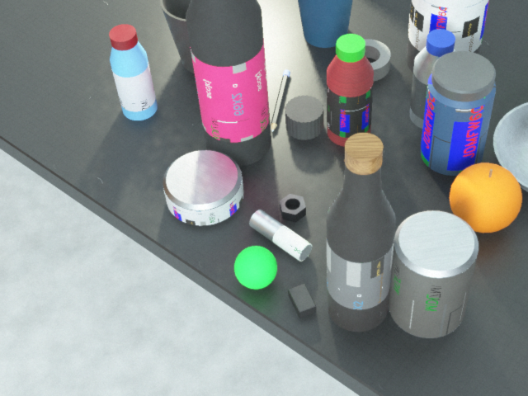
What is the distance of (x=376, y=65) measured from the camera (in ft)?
3.501

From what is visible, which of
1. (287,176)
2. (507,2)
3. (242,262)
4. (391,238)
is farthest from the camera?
(507,2)

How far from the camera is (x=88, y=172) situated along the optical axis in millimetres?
1010

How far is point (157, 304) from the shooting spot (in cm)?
180.7

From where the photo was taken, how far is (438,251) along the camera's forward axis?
2.552 feet

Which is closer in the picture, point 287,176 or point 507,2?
point 287,176

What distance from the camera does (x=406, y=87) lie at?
106.7 cm

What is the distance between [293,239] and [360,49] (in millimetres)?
209

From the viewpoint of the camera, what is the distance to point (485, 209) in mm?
878

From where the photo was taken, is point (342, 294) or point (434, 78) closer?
point (342, 294)

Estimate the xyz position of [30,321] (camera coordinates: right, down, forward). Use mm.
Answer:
(-474, 250, 1798)

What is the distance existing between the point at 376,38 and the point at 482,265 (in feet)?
1.192

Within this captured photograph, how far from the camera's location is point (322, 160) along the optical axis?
39.40 inches

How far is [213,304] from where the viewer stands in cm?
179.8

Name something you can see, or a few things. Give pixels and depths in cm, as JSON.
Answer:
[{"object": "jar", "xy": [457, 111], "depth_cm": 89.3}, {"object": "can", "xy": [431, 273], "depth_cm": 76.6}]

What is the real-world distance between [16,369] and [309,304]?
1038 mm

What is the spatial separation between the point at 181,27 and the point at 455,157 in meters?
0.350

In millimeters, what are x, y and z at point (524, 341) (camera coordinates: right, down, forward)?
(246, 136, 840)
